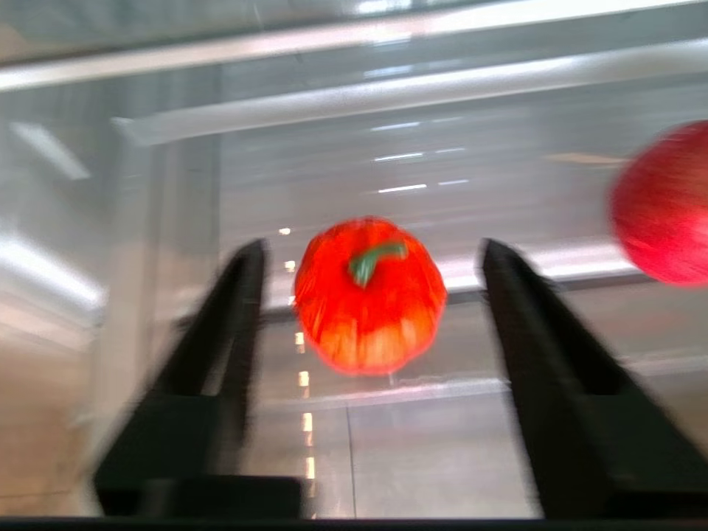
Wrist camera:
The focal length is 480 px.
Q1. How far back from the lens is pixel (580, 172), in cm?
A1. About 30.2 cm from the camera.

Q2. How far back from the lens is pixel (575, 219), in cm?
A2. About 30.6 cm from the camera.

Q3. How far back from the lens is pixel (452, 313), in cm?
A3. About 33.7 cm from the camera.

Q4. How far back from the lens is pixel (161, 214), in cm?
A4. About 29.5 cm from the camera.

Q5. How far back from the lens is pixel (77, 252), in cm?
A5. About 27.4 cm from the camera.

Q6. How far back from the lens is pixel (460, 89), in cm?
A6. About 28.0 cm from the camera.

